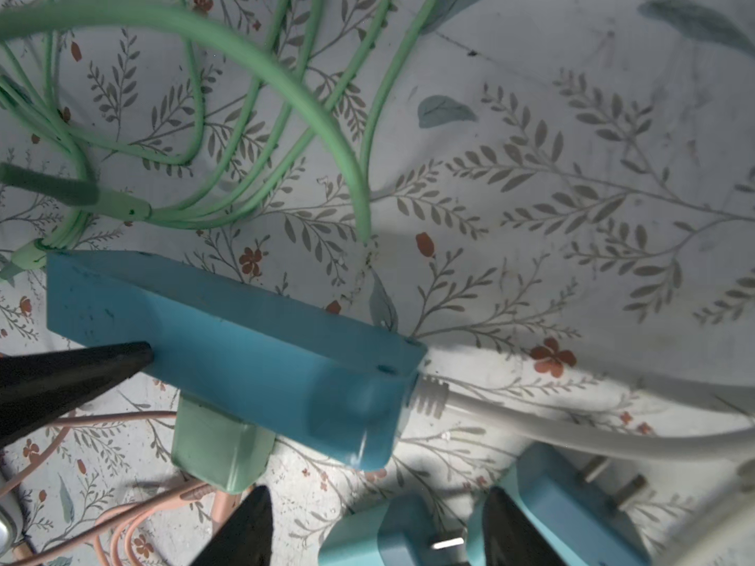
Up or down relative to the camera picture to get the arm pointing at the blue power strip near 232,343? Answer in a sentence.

Head up to aim at the blue power strip near 232,343.

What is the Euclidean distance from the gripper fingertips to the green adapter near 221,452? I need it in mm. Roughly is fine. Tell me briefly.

Approximately 88 mm.

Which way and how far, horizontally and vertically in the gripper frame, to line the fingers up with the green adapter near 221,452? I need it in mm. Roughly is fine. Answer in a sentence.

Aligning the claw with the green adapter near 221,452 in the gripper's frame takes 69 mm left and 30 mm down.

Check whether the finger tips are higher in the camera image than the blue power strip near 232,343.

No.

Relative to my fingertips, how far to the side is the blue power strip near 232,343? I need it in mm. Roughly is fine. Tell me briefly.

Maybe 52 mm left.

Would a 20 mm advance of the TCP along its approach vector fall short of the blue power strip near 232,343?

yes

